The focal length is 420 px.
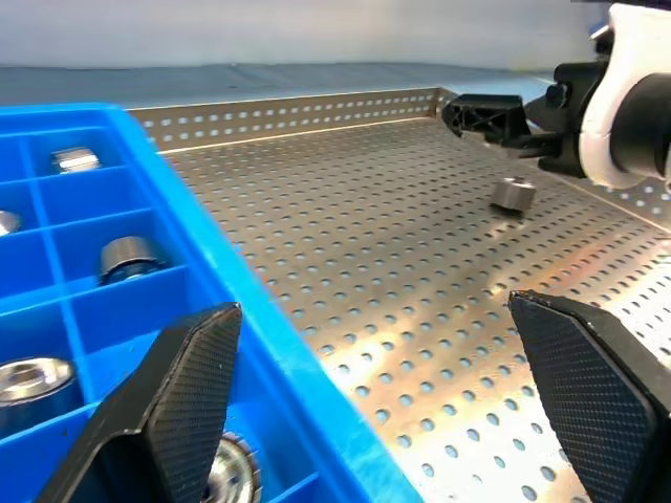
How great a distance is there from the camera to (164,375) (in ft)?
0.220

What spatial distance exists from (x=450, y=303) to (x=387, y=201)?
0.130 m

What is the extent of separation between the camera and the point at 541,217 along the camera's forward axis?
1.277ft

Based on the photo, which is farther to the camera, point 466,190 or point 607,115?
point 466,190

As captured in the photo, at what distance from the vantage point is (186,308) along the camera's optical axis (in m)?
0.204

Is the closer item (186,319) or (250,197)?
(186,319)

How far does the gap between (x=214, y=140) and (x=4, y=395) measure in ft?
1.043

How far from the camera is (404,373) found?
22.5 centimetres

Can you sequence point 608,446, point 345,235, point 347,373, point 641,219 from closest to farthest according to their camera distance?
point 608,446 < point 347,373 < point 345,235 < point 641,219

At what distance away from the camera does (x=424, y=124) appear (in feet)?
1.835

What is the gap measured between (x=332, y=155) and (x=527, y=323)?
357mm

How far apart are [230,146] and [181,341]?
0.376 m

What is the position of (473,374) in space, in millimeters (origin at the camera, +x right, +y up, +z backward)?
(75, -65, -230)

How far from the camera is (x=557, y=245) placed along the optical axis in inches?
13.76

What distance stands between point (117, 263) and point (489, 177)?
0.383 m

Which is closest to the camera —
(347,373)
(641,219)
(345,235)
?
(347,373)

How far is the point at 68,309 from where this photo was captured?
16.2 cm

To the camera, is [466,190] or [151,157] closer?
[151,157]

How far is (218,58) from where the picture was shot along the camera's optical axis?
2.022 feet

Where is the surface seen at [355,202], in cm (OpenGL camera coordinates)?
(1.6, 4.7, -35.8)

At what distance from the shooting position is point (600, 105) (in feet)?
0.731

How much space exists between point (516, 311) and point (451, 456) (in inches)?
4.76

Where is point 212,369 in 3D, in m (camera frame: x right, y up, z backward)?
(-0.025, -0.023, -0.084)
